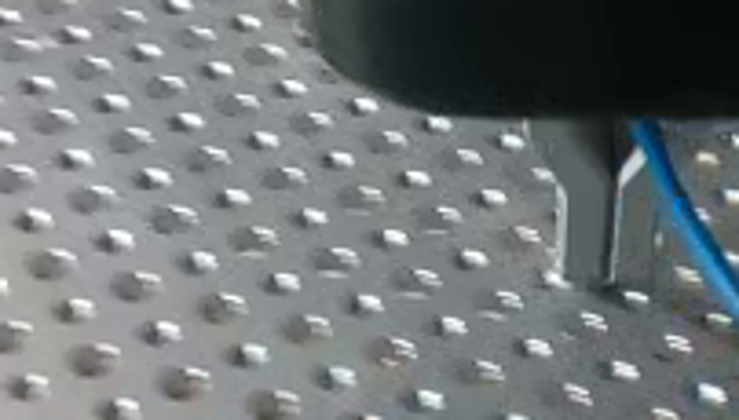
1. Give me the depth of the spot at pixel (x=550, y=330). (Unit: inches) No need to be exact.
I'd say 10 inches.
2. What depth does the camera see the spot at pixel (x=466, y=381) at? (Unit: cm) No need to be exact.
25 centimetres, roughly.
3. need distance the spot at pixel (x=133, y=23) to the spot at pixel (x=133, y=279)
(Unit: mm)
Just about 90 millimetres.
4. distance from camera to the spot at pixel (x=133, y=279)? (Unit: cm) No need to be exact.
Around 27 centimetres.
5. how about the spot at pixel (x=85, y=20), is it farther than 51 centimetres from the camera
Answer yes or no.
no
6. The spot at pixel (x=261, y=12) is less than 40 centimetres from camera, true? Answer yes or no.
yes
